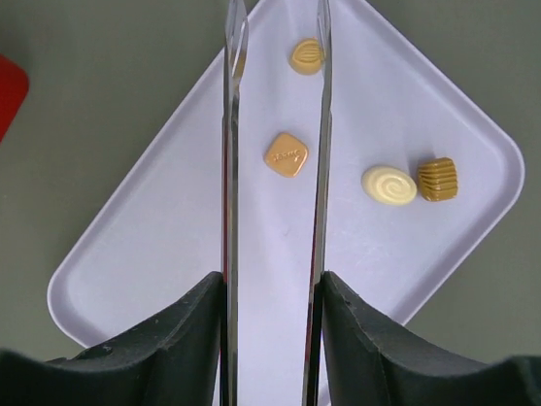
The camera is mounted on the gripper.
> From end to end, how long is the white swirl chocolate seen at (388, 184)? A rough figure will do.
That's around 4 cm.
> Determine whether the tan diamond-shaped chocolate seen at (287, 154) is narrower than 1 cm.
no
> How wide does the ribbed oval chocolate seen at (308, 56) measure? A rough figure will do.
It's about 2 cm across.
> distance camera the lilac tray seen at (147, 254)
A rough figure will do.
Depth: 28 cm.
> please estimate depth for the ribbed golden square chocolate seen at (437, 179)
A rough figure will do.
Maybe 25 cm.
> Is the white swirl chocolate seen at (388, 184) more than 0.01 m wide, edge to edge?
yes
